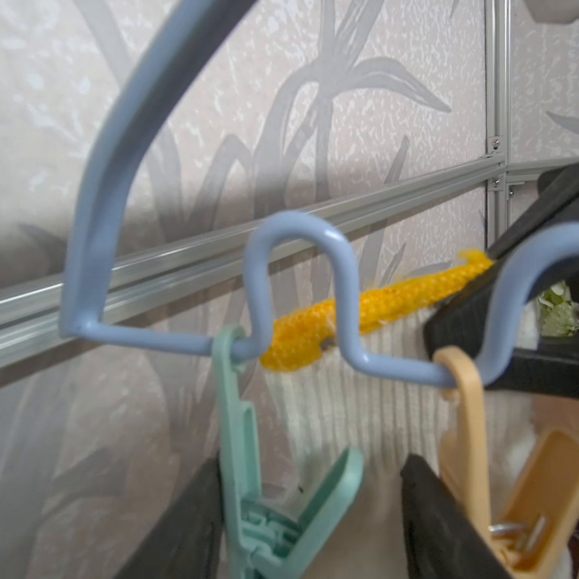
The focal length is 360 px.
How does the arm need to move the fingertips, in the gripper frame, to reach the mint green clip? Left 9 mm, down 3 mm, back 14 mm.
